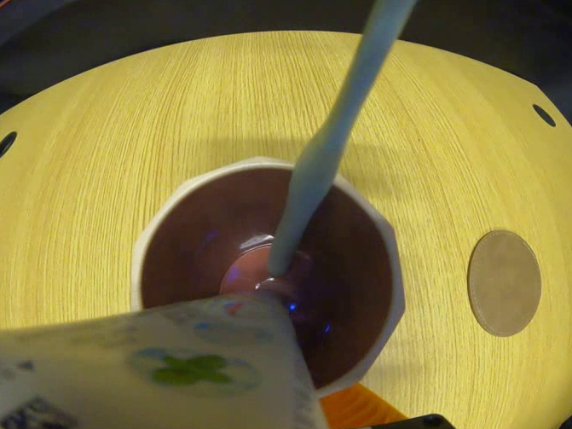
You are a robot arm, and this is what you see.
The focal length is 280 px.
The camera depth at the spot at pixel 144,115 is 24.2cm.
The depth of the spot at pixel 132,75 is 26.6cm.
From the lens, the spot at pixel 163,136 is about 23.3cm away.
The estimated depth of the spot at pixel 287,85 from the camera is 26.9cm.
The distance from the spot at pixel 144,115 to the spot at pixel 163,136 is 4.7cm.
From the lens, the spot at pixel 198,113 is about 24.5cm away.
